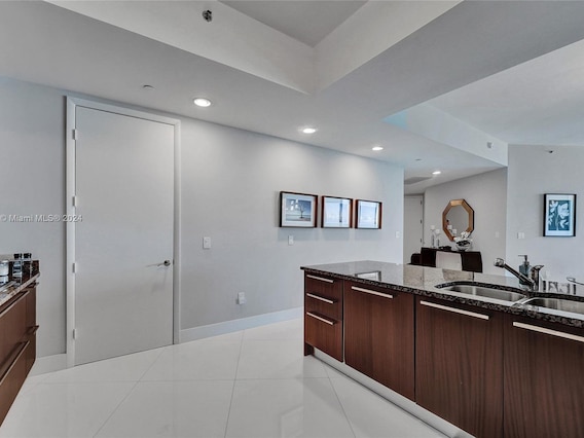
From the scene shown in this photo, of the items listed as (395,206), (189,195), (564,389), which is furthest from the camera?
(395,206)

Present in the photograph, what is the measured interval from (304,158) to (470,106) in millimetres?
2201

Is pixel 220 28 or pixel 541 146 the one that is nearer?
pixel 220 28

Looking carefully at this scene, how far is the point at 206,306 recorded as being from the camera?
10.7 feet

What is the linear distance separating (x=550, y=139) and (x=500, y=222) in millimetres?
1660

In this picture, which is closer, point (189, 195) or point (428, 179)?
point (189, 195)

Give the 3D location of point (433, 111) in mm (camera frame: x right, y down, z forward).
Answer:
(1864, -1424, 3992)

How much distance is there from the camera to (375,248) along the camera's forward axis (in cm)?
508

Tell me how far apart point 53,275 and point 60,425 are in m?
1.19

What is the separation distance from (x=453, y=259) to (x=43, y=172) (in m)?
4.85

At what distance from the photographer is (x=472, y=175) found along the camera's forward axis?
652 cm

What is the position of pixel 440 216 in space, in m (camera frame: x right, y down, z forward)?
(3.60, -0.06, 7.35)

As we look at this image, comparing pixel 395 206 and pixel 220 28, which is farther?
pixel 395 206

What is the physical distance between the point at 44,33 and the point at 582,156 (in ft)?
27.1

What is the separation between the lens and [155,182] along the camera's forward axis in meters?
2.93

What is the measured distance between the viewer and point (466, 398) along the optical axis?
1654 mm

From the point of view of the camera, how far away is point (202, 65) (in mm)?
2077

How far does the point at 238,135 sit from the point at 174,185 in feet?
3.24

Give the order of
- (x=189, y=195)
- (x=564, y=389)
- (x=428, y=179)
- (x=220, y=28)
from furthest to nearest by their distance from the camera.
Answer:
(x=428, y=179), (x=189, y=195), (x=220, y=28), (x=564, y=389)

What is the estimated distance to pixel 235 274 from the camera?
11.4 ft

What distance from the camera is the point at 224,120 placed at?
10.6 feet

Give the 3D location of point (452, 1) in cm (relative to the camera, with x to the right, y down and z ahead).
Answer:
(82, -112, 155)

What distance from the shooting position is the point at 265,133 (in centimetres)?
368
